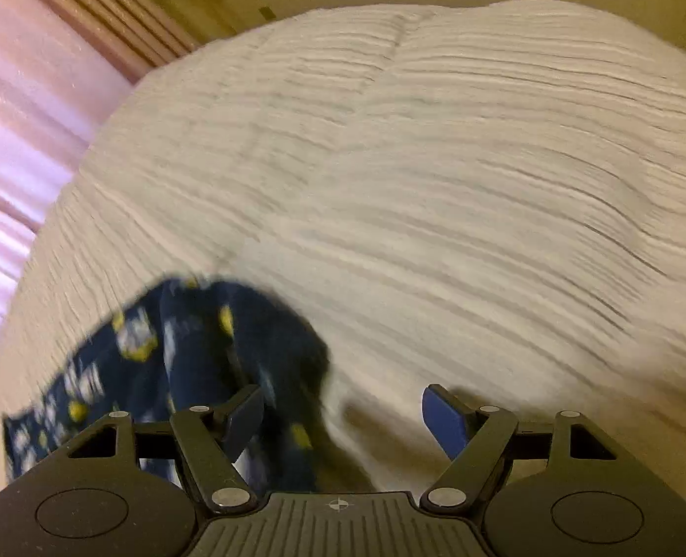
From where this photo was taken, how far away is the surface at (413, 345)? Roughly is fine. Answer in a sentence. I'd estimate 20 cm.
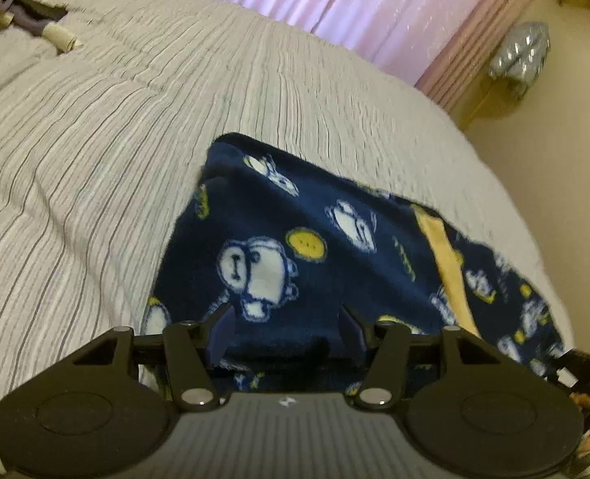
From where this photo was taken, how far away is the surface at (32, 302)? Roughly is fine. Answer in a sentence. I'd estimate 14 cm.
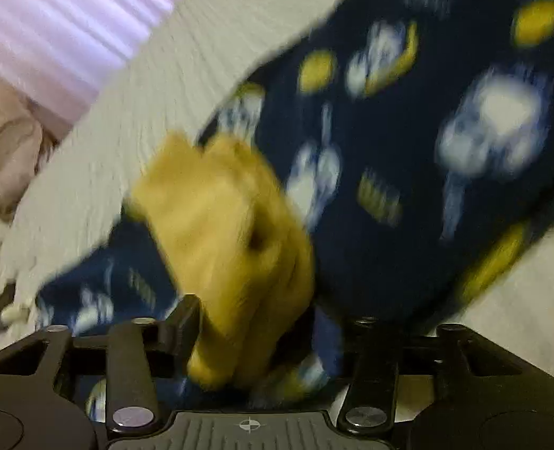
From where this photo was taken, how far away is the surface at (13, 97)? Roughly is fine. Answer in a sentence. I'd estimate 159 cm.
